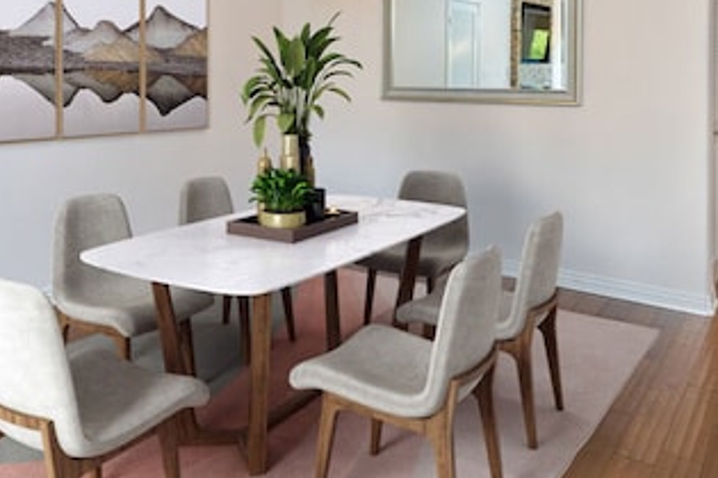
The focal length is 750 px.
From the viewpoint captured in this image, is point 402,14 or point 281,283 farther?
point 402,14

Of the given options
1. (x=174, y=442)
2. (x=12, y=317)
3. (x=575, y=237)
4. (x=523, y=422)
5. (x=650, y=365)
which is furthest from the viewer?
(x=575, y=237)

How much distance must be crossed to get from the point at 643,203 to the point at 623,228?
19 cm

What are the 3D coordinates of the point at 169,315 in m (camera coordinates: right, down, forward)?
(-0.63, 0.25, 2.50)

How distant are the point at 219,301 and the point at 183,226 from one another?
43.2 inches

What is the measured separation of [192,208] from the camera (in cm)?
346

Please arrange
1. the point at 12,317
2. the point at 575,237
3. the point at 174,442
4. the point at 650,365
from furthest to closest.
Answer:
1. the point at 575,237
2. the point at 650,365
3. the point at 174,442
4. the point at 12,317

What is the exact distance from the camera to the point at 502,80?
15.6 ft

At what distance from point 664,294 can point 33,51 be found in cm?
368

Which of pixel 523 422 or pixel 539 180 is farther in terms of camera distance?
pixel 539 180

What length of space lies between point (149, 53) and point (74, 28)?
0.58 meters

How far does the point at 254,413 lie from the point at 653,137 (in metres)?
2.96

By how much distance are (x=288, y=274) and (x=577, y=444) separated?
4.13 ft

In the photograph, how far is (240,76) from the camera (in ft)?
16.8

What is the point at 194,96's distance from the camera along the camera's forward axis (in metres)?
4.75

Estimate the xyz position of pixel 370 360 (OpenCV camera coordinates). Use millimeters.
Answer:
(26, 358, 2346)

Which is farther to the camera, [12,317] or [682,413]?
[682,413]

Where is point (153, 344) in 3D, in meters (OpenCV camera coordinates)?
(-0.98, 0.50, 3.61)

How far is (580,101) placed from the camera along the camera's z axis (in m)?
4.52

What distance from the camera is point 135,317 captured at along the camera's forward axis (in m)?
2.70

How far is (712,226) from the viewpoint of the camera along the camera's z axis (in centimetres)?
439

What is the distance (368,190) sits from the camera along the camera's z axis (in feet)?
18.0

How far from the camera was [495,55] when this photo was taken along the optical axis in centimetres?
476
